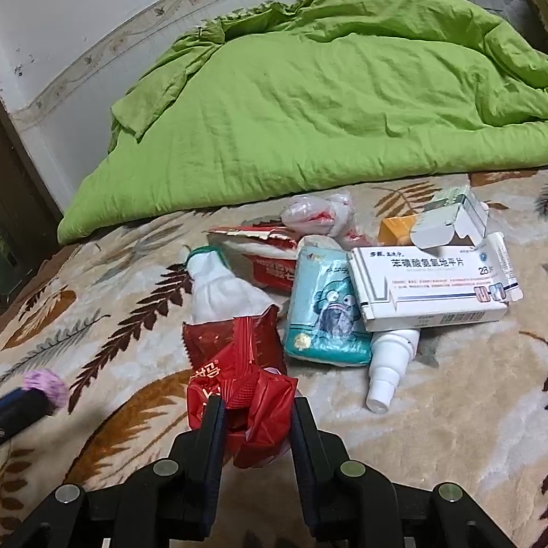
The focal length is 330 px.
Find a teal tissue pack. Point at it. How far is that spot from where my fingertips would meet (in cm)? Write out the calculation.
Where the fingertips would meet: at (256, 411), depth ~ 12.9 cm
Teal tissue pack: at (327, 309), depth ~ 20.1 cm
Ahead = object depth - fingertip depth = 20.1 - 12.9 = 7.2 cm
Right of the fingertips ~ 4.5 cm
Down from the fingertips ~ -4.4 cm
Straight-line distance = sqrt(ahead**2 + right**2 + down**2) = sqrt(7.2**2 + 4.5**2 + (-4.4)**2) = 9.6 cm
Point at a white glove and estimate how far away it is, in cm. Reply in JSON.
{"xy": [217, 288], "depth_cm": 24.6}
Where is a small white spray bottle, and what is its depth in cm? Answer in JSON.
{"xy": [389, 368], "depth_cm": 17.2}
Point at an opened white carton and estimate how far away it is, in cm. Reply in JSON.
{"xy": [451, 219], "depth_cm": 17.5}
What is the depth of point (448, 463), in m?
0.126
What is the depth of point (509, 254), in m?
0.216
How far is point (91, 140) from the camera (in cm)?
91.7
